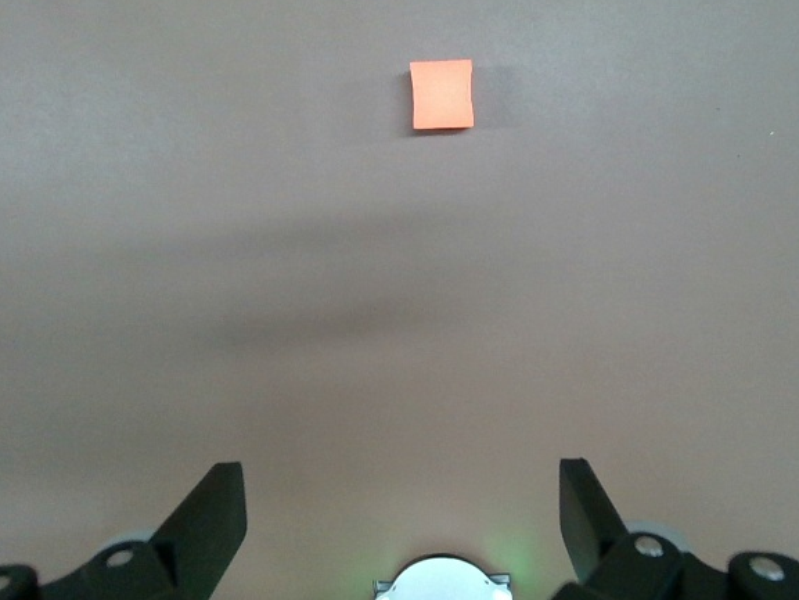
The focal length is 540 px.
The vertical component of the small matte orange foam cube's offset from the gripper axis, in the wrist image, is 8.0 in up.
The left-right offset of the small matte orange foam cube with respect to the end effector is 0.7 in right.
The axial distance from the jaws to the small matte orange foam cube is 15.4 in.
